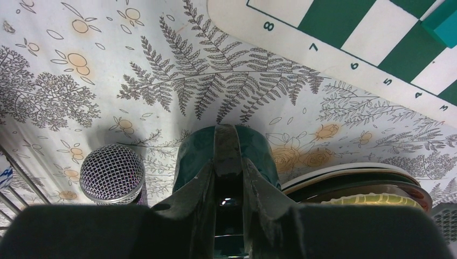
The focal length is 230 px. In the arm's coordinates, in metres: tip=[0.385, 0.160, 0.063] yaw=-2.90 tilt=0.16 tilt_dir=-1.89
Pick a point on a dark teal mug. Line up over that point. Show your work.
Dark teal mug: at (194, 156)
Where the gripper would land: (229, 160)
Offset right in the image ≈ -0.024 m
Offset up in the image ≈ -0.009 m
Image right, in the arm's axes = (cos(yaw), sin(yaw)) = (cos(-2.90), sin(-2.90)) = (-0.971, -0.239)
Image up, in the arm's axes = (-sin(yaw), cos(yaw)) = (0.239, -0.971)
Move = offset right · image right + offset up · image up = -0.024 · (-0.971, -0.239) + (-0.009) · (0.239, -0.971) = (0.021, 0.014) m
New position = tip + move = (0.385, 0.160) + (0.021, 0.014) = (0.406, 0.174) m
Length of the move = √(0.021² + 0.014²) = 0.025 m
Already lined up (within 0.02 m)? 0.025 ≥ 0.02, so no
